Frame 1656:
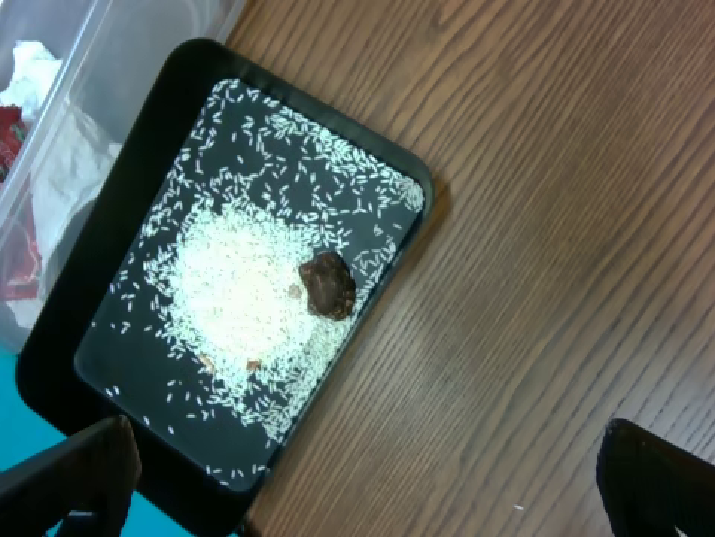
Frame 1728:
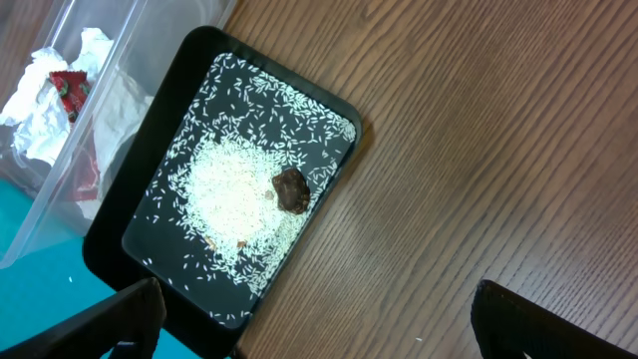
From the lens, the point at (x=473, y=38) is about 28.4 centimetres away.
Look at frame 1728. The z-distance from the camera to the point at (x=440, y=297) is 29.9 centimetres.
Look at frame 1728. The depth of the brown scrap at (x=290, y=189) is 30.3 centimetres.
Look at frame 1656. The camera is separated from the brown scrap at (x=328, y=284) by 30.3 centimetres.
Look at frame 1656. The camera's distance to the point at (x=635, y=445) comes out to 8.2 centimetres.
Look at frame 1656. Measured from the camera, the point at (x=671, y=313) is 27.9 centimetres away.
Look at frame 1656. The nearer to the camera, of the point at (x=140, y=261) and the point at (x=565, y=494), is the point at (x=565, y=494).
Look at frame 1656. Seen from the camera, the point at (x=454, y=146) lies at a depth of 30.2 centimetres.
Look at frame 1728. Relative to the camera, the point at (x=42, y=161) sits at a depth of 36.7 centimetres.
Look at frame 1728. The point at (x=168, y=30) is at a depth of 30.6 centimetres.
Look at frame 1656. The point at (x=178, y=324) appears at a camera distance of 34.5 centimetres.
